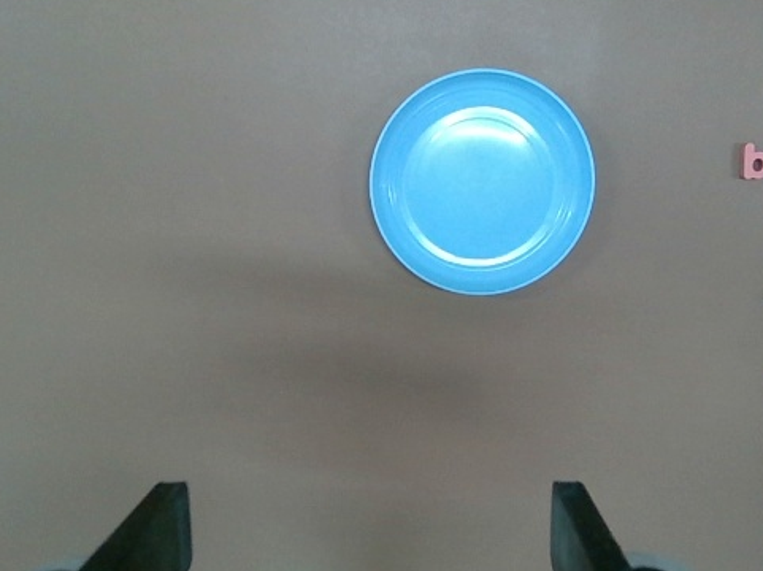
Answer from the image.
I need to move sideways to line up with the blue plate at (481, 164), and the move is 7 cm to the right.
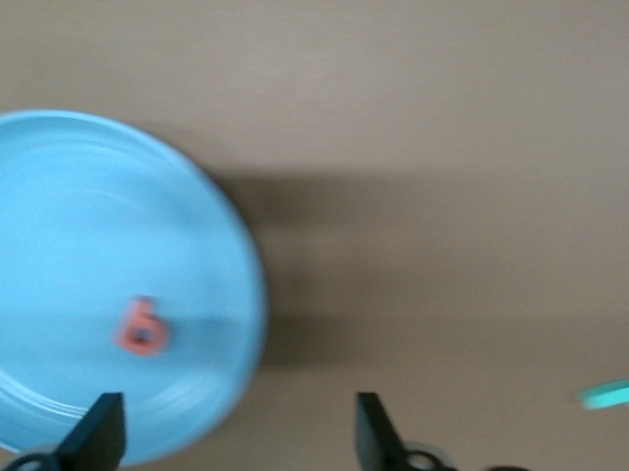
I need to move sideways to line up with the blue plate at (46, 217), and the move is 11 cm to the left.
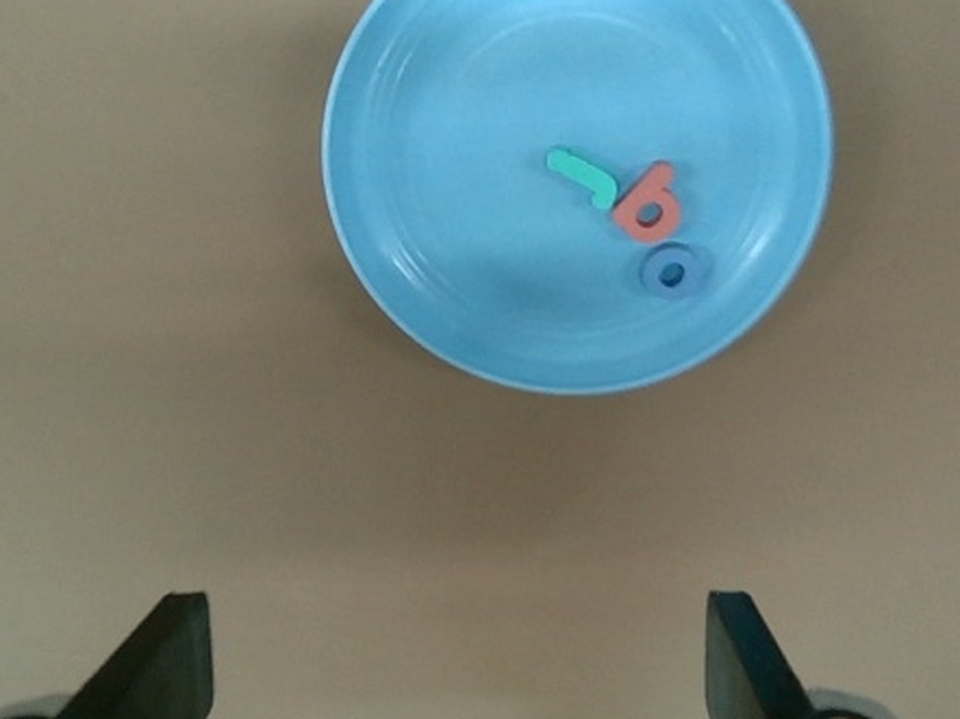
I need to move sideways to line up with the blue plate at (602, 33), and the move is 4 cm to the right.
